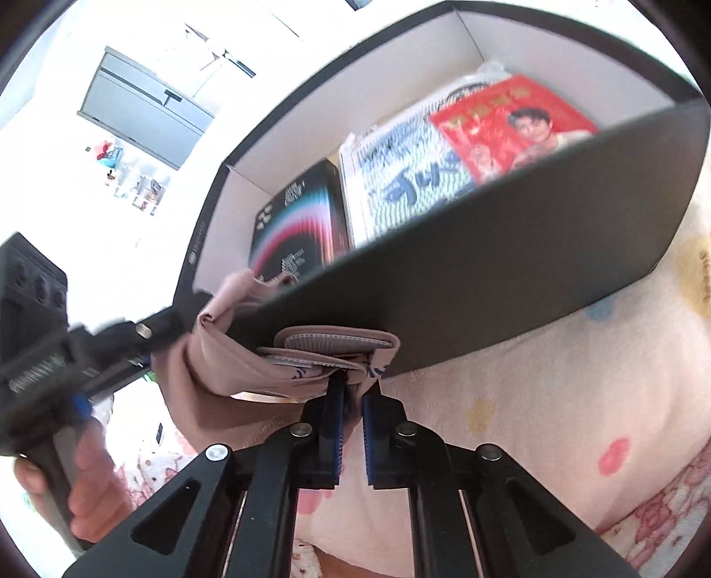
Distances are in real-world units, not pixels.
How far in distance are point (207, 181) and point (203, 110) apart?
162.2cm

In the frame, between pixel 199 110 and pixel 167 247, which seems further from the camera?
pixel 199 110

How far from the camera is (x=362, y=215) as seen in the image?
0.179 meters

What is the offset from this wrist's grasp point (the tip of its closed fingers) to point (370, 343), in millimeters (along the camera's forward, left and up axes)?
(-22, -6, 20)

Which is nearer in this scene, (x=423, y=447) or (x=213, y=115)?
(x=423, y=447)

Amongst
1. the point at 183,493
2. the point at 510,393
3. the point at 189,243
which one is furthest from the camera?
the point at 189,243

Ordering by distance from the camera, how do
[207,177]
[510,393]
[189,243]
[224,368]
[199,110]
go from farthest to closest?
[199,110], [207,177], [189,243], [510,393], [224,368]

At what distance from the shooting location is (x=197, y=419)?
0.100 m

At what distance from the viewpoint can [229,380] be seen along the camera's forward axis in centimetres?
10.0

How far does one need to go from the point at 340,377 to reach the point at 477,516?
0.246ft

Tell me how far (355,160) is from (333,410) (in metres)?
0.195

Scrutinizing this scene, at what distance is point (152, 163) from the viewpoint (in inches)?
79.22

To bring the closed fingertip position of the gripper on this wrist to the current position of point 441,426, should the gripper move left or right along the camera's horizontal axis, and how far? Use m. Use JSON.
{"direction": "right", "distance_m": 0.049}

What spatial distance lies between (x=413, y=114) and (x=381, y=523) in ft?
0.993

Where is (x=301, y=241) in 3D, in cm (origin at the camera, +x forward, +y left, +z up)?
(19.7, 3.7, 4.4)

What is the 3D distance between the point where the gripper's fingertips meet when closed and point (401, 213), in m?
0.099

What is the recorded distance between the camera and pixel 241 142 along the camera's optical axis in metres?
0.228

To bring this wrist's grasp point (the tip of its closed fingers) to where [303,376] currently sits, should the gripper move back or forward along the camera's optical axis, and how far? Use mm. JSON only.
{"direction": "back", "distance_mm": 21}

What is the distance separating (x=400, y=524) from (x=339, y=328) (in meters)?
0.132

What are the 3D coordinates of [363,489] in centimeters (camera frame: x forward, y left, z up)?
(14.8, -0.7, -12.2)

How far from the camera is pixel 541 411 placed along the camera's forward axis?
0.346 ft

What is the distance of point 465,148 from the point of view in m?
0.143

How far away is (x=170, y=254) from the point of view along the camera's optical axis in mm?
573

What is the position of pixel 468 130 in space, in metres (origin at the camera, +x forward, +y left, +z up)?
(0.145, -0.077, 0.114)

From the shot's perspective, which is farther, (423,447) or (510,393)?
(510,393)

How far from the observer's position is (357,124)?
0.760 ft

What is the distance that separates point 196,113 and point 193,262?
2.176 meters
